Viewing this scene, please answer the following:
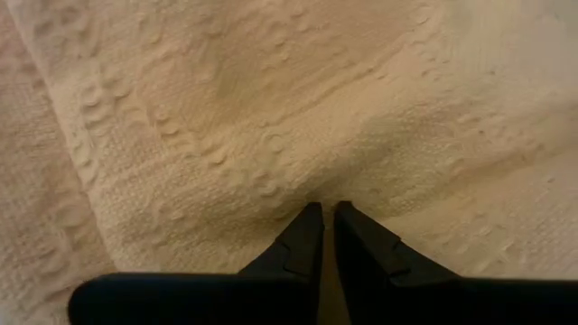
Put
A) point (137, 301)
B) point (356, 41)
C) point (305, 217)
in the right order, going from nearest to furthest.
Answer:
point (137, 301) → point (305, 217) → point (356, 41)

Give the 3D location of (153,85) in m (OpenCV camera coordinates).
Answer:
(-0.047, -0.027, 0.098)

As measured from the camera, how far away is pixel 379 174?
108 mm

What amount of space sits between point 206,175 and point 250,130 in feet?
0.072

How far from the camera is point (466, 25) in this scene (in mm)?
119

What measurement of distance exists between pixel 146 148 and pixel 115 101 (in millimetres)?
18

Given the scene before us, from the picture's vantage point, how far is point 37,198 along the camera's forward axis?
92mm

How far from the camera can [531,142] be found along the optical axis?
0.114 meters

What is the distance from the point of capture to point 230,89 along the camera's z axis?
0.344 feet

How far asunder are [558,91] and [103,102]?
169 millimetres

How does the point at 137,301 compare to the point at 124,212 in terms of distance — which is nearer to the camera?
the point at 137,301

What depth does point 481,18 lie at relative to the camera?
119mm

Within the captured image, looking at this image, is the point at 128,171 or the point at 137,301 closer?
the point at 137,301

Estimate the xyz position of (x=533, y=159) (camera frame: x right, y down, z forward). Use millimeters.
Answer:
(96, -2, 114)

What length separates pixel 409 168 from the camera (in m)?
0.110

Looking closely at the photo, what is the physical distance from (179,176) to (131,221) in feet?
0.068

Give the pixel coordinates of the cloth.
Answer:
(325,221)

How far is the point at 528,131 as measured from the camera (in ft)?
0.374
